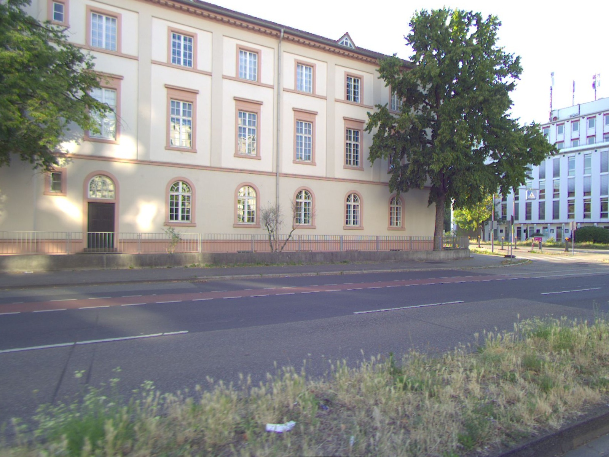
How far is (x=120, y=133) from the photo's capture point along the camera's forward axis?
18901mm

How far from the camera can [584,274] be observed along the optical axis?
13985mm

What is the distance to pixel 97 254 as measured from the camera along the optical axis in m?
14.7

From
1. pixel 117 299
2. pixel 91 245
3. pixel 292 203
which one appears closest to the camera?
pixel 117 299

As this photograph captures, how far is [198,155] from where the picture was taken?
804 inches

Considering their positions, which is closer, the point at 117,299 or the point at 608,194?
the point at 117,299

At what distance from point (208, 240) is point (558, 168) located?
219 feet

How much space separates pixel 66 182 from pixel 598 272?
23820mm

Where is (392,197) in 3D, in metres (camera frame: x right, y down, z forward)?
(6.23, -2.09, 26.05)

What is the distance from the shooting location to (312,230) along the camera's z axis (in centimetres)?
2320

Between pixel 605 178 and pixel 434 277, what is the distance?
62.9m

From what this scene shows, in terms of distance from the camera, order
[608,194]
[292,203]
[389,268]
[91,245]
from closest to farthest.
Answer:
[389,268], [91,245], [292,203], [608,194]

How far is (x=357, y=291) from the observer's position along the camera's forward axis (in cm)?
975

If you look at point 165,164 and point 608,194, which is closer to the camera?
point 165,164

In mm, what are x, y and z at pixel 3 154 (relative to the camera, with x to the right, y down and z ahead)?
(-11552, -2729, 15207)

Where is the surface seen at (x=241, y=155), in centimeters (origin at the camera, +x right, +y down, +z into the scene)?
(-354, -392, 2144)

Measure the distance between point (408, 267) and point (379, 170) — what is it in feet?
32.8

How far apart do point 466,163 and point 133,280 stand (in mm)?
17268

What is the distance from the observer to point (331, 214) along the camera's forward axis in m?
23.8

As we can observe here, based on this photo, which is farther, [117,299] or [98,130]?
[98,130]

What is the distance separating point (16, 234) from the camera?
16.8 metres

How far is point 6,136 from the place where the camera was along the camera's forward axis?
14072 millimetres

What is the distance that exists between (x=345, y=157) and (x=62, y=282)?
17.4m
